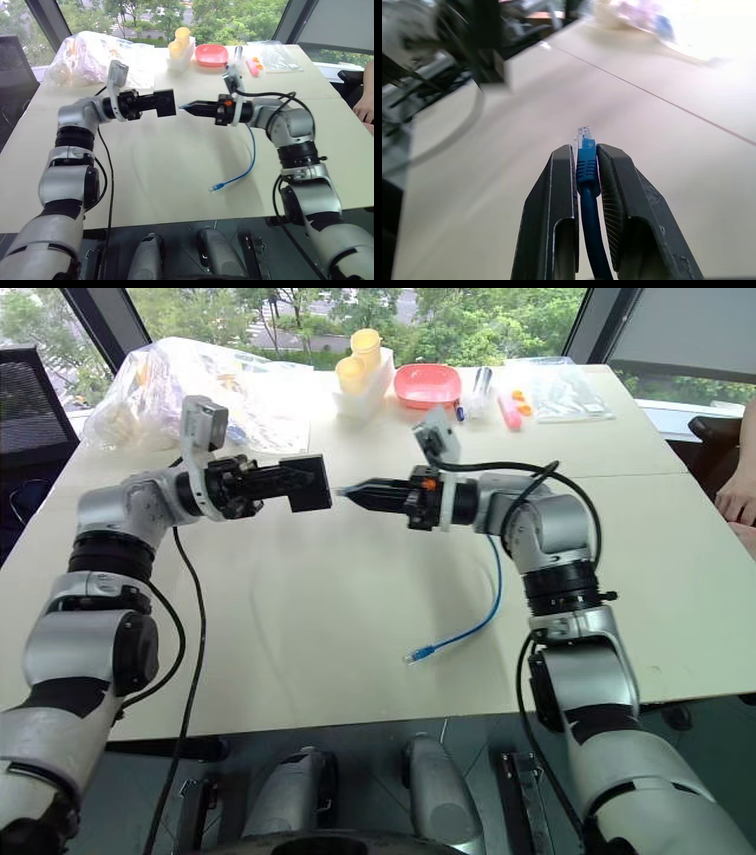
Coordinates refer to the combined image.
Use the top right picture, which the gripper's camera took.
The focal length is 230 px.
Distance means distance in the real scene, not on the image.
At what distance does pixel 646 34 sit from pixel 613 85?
16.5cm

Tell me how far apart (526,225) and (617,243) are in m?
0.027

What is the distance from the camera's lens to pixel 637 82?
355mm

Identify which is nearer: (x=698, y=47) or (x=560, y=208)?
(x=560, y=208)

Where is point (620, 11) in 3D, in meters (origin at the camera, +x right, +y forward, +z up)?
(0.110, 0.456, 0.257)

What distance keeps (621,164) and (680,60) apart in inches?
13.79

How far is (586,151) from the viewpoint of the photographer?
95 millimetres

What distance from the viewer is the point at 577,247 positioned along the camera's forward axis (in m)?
0.063

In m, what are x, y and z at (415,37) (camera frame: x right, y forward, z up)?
(-0.159, 0.240, 0.109)

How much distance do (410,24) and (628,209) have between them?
0.282 metres

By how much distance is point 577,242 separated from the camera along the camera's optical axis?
0.062 m

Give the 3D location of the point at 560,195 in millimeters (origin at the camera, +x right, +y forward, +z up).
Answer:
(-1, 66, -16)

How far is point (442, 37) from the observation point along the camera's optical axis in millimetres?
209

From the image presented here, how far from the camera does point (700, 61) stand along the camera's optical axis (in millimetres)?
340

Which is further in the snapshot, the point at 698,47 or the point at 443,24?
the point at 698,47

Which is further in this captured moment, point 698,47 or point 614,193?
point 698,47

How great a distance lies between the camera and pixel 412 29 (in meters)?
0.236

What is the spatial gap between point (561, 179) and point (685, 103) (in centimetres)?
27.3

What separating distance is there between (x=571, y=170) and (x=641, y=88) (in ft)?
0.989

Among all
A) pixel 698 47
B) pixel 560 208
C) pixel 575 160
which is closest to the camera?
pixel 560 208

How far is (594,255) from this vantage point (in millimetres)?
66

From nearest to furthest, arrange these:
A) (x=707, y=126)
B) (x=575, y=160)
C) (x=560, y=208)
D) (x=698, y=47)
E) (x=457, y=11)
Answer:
(x=560, y=208) → (x=575, y=160) → (x=457, y=11) → (x=707, y=126) → (x=698, y=47)

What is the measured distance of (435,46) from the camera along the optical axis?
0.724 ft
